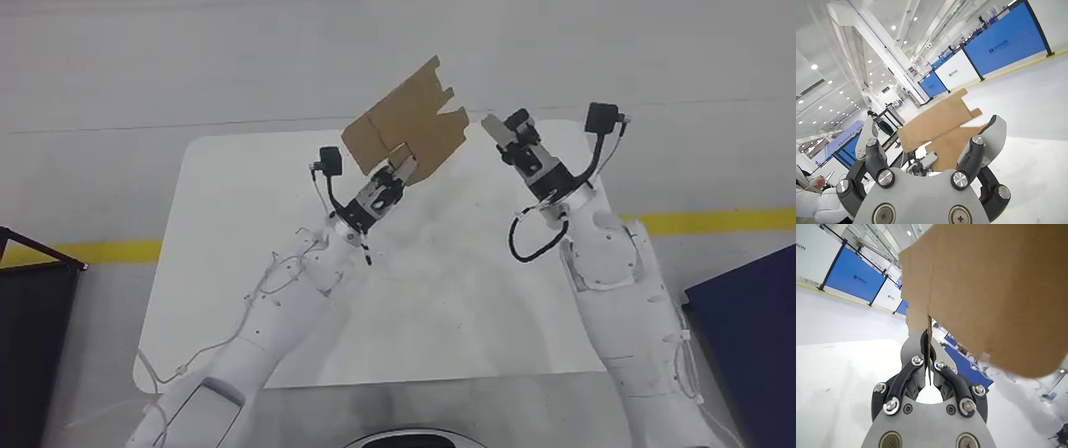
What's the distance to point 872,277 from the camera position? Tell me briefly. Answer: Its depth is about 2.82 m.
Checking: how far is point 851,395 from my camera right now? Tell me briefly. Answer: Depth: 0.22 m.
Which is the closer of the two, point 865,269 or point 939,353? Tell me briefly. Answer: Point 939,353, it seems.
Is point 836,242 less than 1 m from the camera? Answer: No.
